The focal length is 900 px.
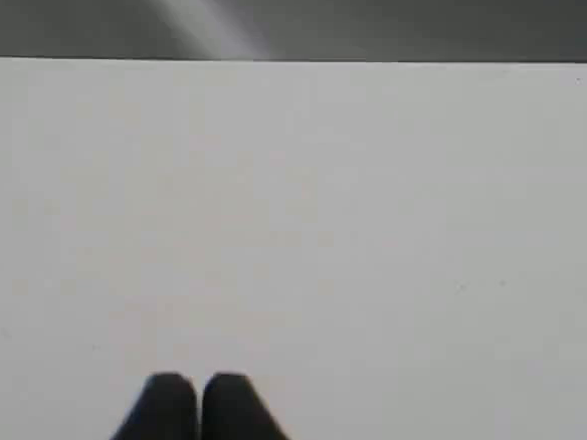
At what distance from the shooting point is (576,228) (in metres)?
0.518

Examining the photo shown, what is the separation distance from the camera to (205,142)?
58.1cm

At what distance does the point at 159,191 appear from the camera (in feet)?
1.718

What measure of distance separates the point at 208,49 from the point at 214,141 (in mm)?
714

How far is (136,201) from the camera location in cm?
51.0

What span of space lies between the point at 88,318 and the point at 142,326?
2.6 cm

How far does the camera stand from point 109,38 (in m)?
1.229

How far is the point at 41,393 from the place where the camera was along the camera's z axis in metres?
0.368

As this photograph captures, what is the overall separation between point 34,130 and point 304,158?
17.7 centimetres

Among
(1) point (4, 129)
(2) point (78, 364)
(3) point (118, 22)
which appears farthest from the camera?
(3) point (118, 22)

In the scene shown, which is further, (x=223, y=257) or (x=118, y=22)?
(x=118, y=22)

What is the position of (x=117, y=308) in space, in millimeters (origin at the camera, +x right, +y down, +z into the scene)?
(-84, 43, 423)

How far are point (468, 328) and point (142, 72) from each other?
348mm

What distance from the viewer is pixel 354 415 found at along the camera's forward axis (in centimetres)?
37.6

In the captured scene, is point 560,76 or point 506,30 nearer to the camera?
point 560,76

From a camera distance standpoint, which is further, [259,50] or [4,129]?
[259,50]

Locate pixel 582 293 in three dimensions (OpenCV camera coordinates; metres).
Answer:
(0.142, 0.037, 0.466)

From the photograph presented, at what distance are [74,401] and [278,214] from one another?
0.185m

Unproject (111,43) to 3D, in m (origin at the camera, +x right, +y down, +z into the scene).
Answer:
(-0.252, -0.244, 1.233)

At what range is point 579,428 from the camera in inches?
15.04

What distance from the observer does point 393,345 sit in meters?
0.417

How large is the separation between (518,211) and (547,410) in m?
0.166

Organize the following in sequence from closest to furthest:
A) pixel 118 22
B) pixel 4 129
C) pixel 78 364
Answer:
pixel 78 364 < pixel 4 129 < pixel 118 22
